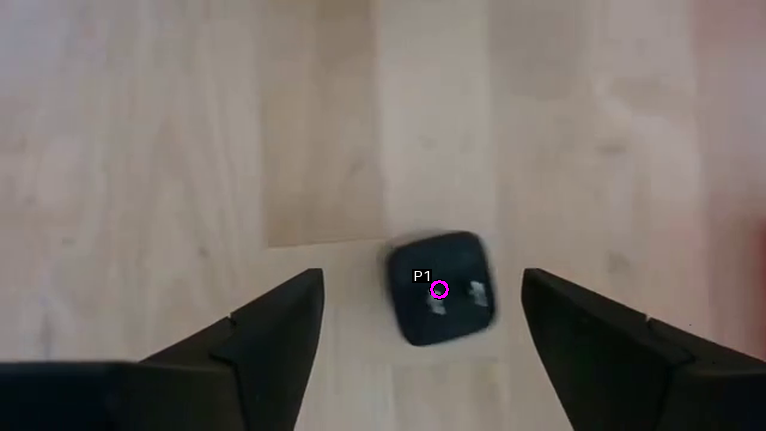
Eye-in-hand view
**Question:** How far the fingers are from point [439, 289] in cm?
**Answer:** 0.9 cm.

